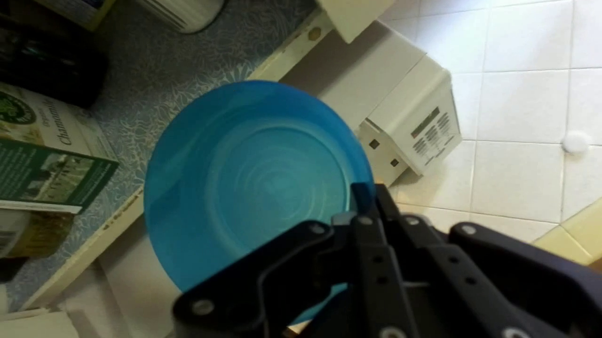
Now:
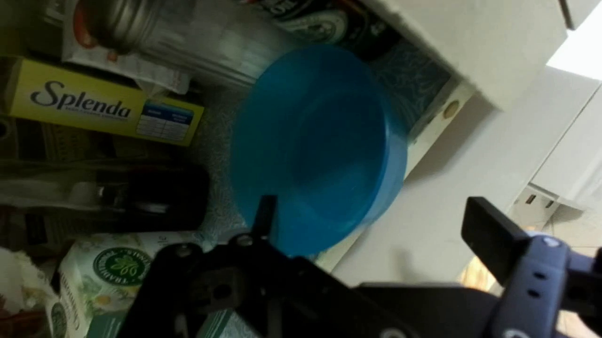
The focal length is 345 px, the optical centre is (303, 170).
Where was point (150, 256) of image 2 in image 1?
[32, 108]
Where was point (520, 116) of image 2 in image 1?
[373, 69]
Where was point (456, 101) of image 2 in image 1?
[318, 28]
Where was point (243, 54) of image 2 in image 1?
out of view
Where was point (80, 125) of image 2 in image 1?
out of view
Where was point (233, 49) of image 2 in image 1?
out of view
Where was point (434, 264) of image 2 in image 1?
hidden
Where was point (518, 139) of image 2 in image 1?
[367, 86]
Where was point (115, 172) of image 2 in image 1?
[8, 21]
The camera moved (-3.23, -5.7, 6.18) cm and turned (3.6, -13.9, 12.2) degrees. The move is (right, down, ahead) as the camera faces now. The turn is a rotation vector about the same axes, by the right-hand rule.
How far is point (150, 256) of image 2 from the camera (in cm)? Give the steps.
In image 1: (32, 108)
Lens distortion: small
With the camera's turn undone = (32, 108) rotated by (-3.6, 13.9, -12.2) degrees = (144, 179)
Shift in y = 179 − 256 = -77 px
Pixels from centre = 179 − 170 = 9 px
Depth = (focal length × move down − pixels from centre × move ahead) ÷ shift = (345 × (-5.7) − 9 × 6.18) ÷ (-77) = (-1966.5 − 55.62) ÷ (-77) = -2022.12 ÷ (-77) = 26.3 cm
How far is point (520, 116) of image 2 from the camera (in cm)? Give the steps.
In image 1: (373, 69)
Lens distortion: small
With the camera's turn undone = (373, 69) rotated by (-3.6, 13.9, -12.2) degrees = (441, 63)
Shift in x = 441 − 520 = -79 px
Pixels from centre = 441 − 303 = 138 px
Depth = (focal length × move right − pixels from centre × move ahead) ÷ shift = (345 × (-3.23) − 138 × 6.18) ÷ (-79) = (-1114.35 − 852.84) ÷ (-79) = -1967.19 ÷ (-79) = 24.9 cm
